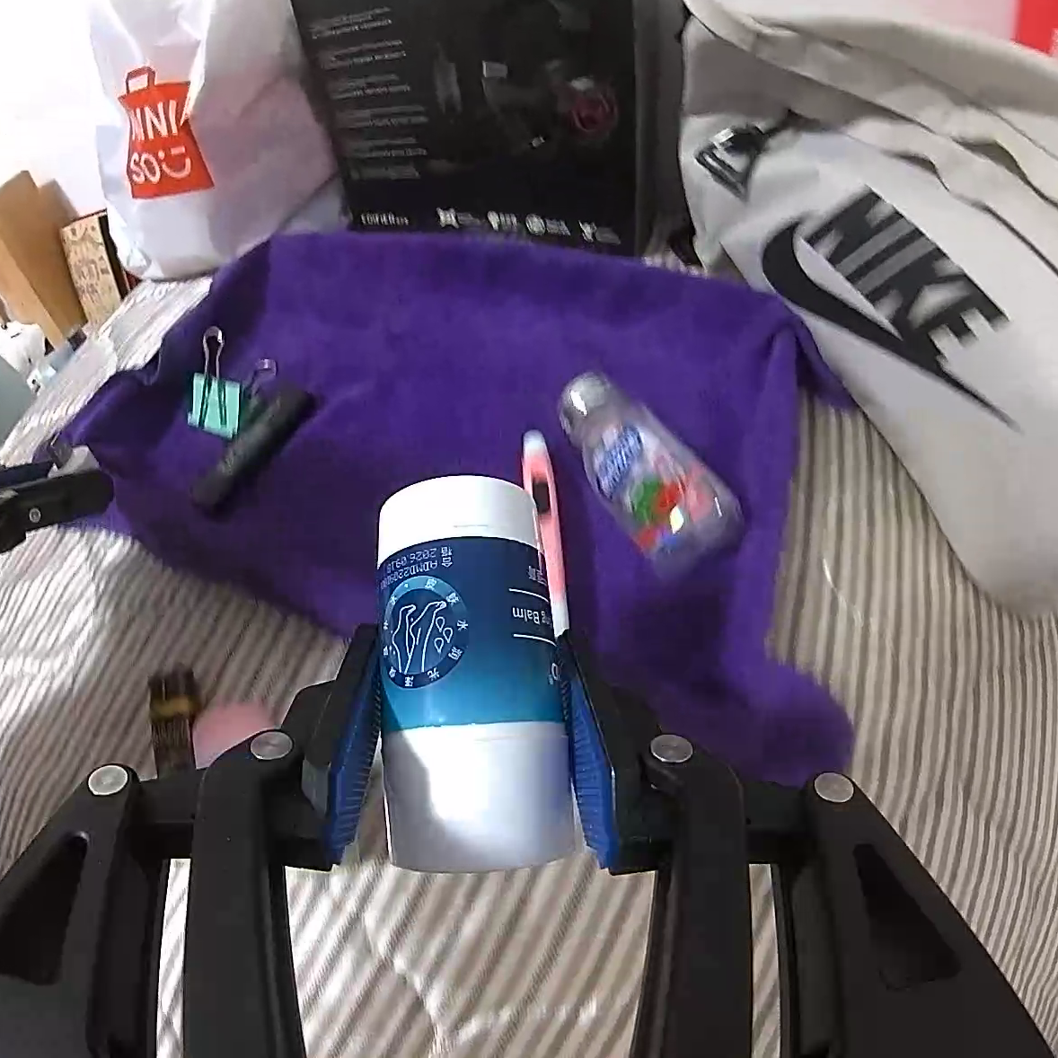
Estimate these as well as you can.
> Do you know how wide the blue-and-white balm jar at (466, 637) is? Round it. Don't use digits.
three centimetres
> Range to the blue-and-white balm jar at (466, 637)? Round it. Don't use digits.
nine centimetres
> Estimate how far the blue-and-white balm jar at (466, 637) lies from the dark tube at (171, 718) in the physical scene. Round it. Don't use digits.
sixteen centimetres
